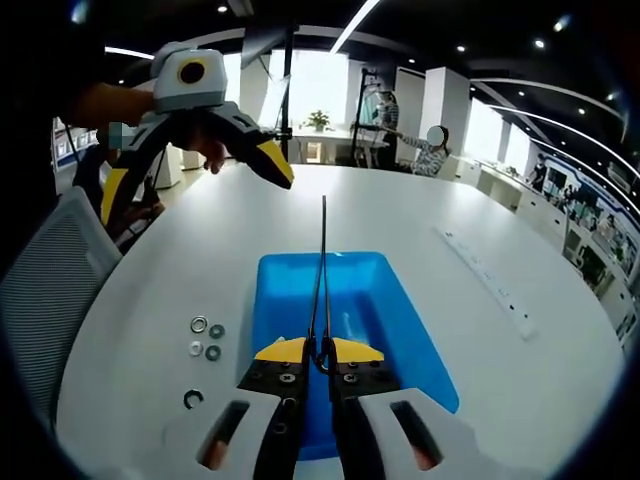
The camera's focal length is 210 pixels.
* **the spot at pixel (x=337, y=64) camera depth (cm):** 295.1
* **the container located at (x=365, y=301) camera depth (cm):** 21.7
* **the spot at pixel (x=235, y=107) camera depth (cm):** 17.9
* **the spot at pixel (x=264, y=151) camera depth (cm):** 16.2
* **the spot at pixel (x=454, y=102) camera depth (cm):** 277.3
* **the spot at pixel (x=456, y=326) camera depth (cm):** 19.1
